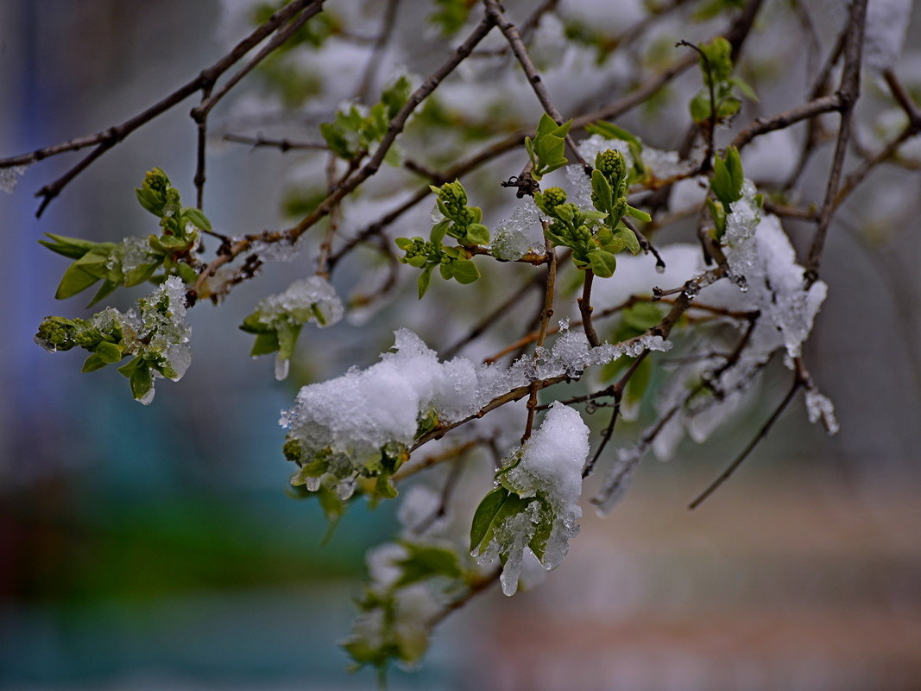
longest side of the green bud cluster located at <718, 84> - 3.2cm
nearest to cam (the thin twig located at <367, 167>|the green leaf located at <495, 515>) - the green leaf
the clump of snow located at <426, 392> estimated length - 11.3cm
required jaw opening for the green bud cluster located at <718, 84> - 1.8cm
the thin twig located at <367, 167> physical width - 0.4cm
